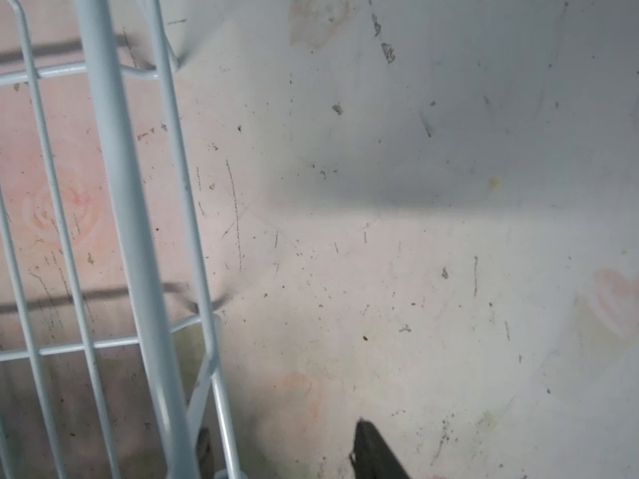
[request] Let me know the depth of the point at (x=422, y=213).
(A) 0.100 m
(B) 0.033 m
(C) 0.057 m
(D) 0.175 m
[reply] D
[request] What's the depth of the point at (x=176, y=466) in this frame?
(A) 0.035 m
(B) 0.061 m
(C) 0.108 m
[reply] B
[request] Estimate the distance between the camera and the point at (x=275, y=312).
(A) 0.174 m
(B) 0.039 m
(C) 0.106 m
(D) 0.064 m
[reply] A
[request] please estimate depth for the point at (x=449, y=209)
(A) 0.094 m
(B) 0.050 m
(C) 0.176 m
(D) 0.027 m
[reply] C
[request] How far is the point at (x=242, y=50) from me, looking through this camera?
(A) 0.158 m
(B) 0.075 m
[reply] A
